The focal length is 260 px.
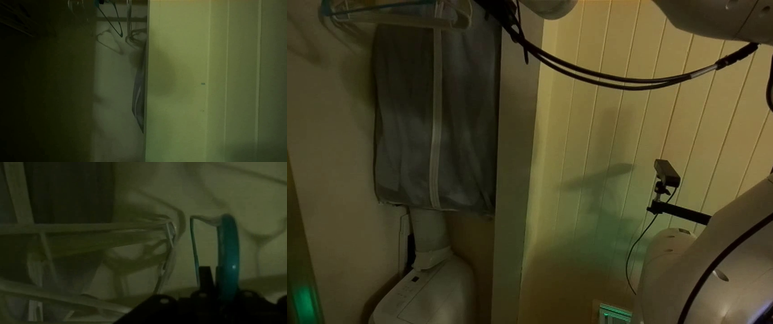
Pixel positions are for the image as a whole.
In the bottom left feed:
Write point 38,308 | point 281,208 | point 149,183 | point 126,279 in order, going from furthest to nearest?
point 126,279, point 149,183, point 281,208, point 38,308

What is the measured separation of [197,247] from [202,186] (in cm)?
12.7

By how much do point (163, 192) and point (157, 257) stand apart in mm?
144

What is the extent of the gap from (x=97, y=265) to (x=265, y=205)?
0.375m

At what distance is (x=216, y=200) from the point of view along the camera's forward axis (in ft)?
1.764

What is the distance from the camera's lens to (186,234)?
56.6 cm

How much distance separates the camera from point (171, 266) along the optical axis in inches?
22.92

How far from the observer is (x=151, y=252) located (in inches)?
23.42

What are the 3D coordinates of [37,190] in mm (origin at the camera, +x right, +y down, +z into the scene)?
(-153, -76, 403)

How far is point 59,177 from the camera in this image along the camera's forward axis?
44.0 cm

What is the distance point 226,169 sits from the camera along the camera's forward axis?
52.4 centimetres

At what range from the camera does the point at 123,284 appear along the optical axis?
2.060ft

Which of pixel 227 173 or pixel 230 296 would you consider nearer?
pixel 230 296

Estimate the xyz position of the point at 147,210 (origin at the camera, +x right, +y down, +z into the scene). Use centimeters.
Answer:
(1.0, -7.1, 57.9)

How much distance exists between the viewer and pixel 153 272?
0.603m

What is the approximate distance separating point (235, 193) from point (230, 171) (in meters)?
0.043

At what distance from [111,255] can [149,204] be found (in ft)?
0.482

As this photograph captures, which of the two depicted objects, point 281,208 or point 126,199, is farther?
point 126,199

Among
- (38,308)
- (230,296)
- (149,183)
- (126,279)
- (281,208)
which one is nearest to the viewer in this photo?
(230,296)

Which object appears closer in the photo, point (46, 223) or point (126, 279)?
point (46, 223)

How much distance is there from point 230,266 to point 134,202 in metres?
0.476

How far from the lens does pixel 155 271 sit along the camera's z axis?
602 millimetres

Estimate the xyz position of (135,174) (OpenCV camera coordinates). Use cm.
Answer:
(-1.6, -14.6, 57.2)
